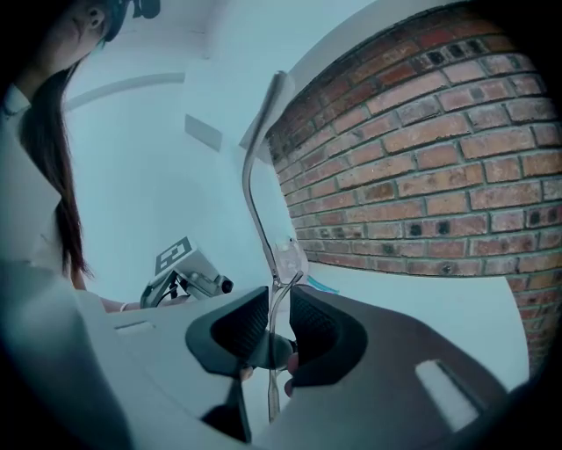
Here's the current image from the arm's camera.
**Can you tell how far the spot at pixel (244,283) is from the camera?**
591 mm

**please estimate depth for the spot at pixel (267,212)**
650 mm

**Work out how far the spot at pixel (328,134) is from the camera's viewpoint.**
387 mm

